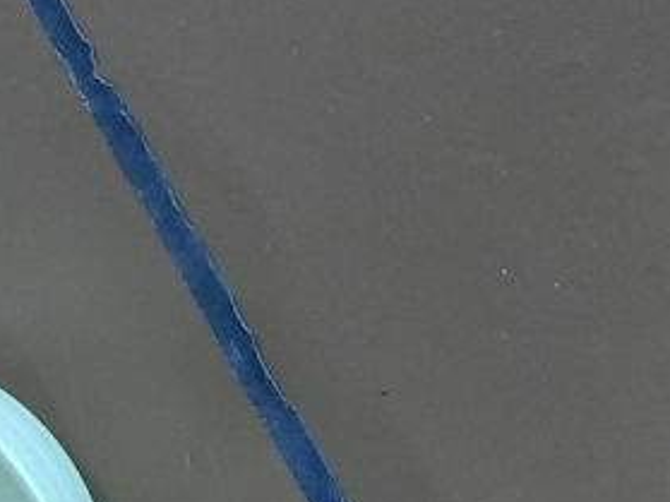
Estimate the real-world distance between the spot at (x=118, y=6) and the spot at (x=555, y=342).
0.139 metres.

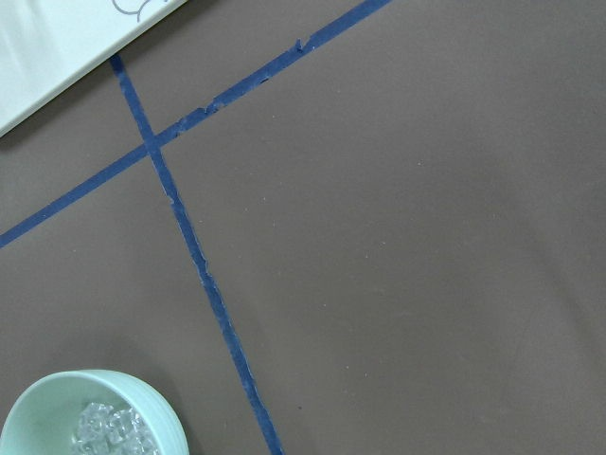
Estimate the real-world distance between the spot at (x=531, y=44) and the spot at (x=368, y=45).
0.095 metres.

